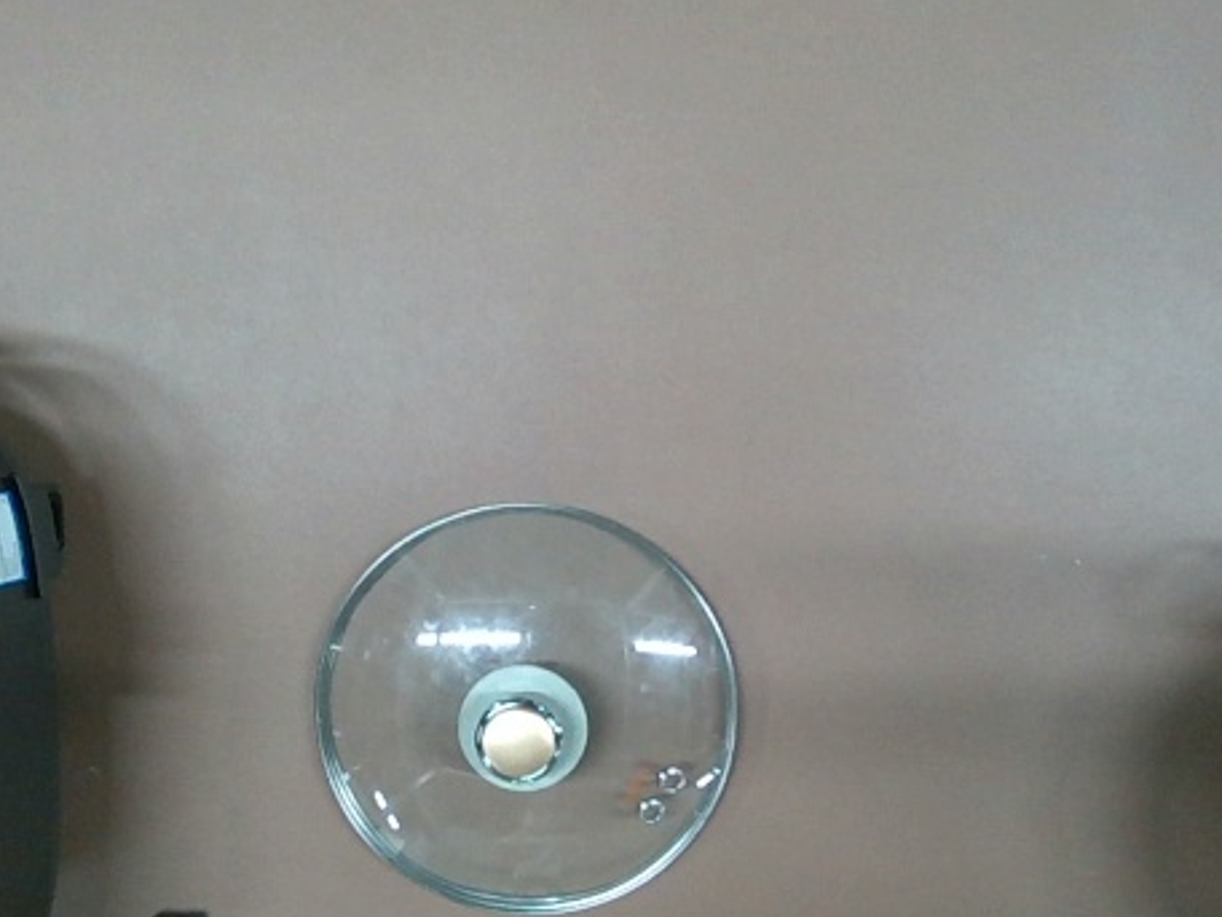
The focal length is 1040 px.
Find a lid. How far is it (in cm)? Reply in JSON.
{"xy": [628, 642], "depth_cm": 59.2}
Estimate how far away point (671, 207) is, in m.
0.561
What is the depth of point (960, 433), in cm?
57.2
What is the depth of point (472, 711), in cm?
55.5
